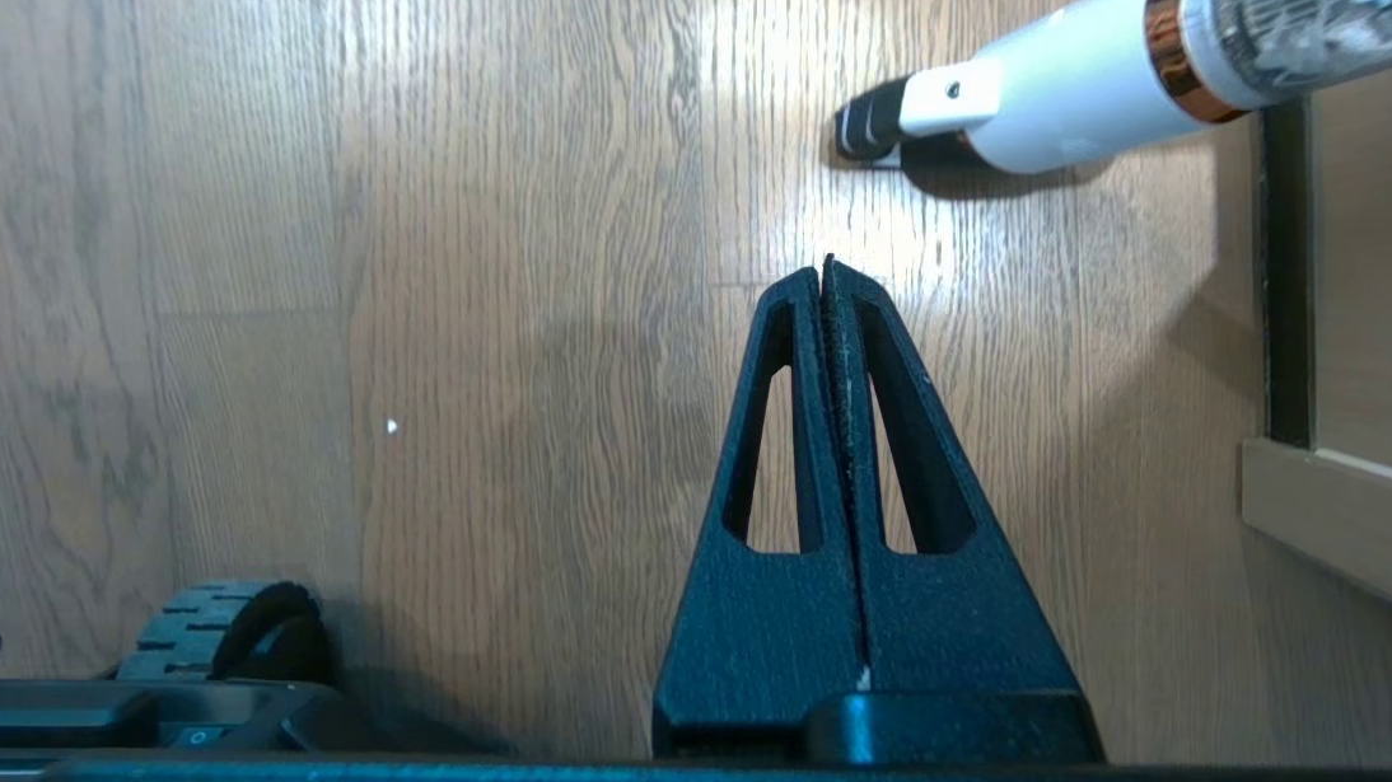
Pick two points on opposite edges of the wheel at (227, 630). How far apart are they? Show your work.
Actual size ~ 10.7 cm
Endpoints: (144, 629), (326, 633)
Apparent size = sqrt((326 - 144)**2 + (633 - 629)**2) = 182 px
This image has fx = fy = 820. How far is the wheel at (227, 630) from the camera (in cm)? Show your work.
Depth = focal length * actual size / apparent size = 820 * 10.7 / 182 = 48.2 cm
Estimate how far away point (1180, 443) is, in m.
0.560
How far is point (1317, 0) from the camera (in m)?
0.290
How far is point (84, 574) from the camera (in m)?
0.568
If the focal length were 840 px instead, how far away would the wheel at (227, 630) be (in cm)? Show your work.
Depth = focal length * actual size / apparent size = 840 * 10.7 / 182 = 49.4 cm
